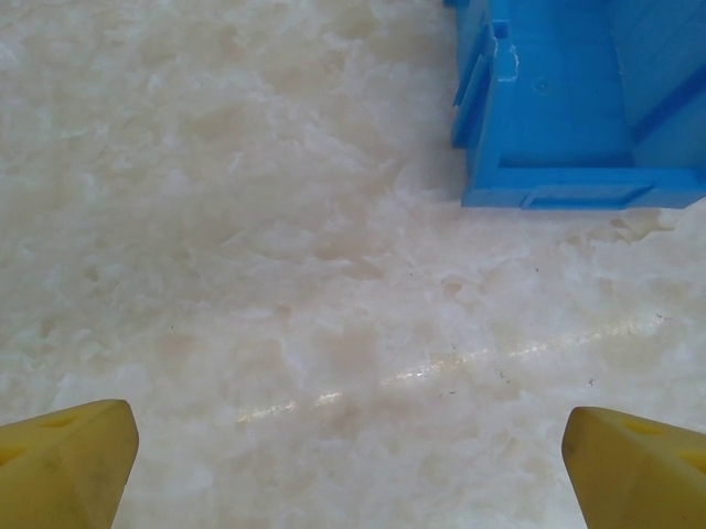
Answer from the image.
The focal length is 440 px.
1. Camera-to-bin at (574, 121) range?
33.7cm
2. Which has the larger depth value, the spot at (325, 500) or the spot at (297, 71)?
the spot at (297, 71)
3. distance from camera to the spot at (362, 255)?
31.8cm
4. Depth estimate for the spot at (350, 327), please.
30.5cm
